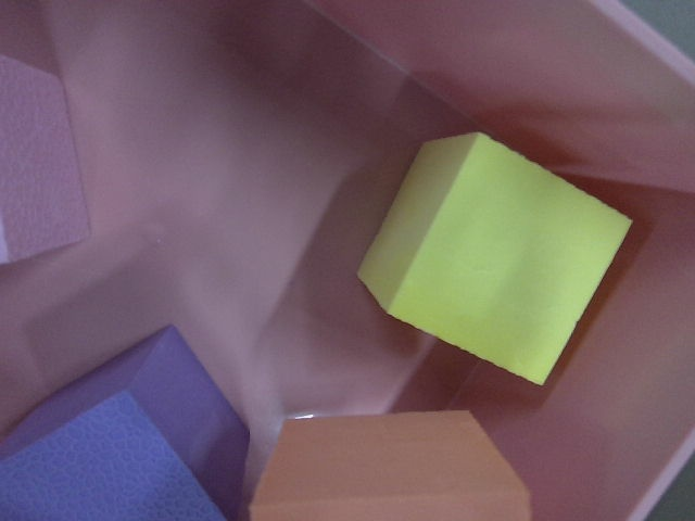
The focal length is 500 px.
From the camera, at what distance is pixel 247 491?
0.759 feet

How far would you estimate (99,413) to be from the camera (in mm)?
156

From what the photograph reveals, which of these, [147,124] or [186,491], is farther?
[147,124]

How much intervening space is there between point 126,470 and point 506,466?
11.5 cm

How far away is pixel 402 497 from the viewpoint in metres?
0.122

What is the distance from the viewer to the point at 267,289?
215mm

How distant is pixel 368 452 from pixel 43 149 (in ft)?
0.482

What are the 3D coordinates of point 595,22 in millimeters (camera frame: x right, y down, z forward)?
(59, -57, 119)

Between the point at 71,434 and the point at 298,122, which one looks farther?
the point at 298,122

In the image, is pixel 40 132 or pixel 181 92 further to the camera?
pixel 181 92

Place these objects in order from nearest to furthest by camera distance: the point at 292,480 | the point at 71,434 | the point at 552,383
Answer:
the point at 292,480 → the point at 71,434 → the point at 552,383

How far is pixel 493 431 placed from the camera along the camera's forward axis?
205 millimetres

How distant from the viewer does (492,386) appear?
0.219 metres

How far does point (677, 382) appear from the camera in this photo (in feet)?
0.476

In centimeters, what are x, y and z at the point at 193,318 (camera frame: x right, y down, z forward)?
(-6.5, 2.4, 21.4)

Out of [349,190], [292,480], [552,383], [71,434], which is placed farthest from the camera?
[349,190]

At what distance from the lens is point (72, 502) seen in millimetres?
159

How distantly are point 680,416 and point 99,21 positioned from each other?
0.772 feet

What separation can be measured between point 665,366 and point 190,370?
0.551 ft

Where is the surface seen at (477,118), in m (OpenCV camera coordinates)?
(0.054, -0.060, 0.211)

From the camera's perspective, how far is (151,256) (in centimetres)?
20.8

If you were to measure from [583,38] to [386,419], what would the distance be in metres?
0.125

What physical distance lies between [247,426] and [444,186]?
14.0 cm
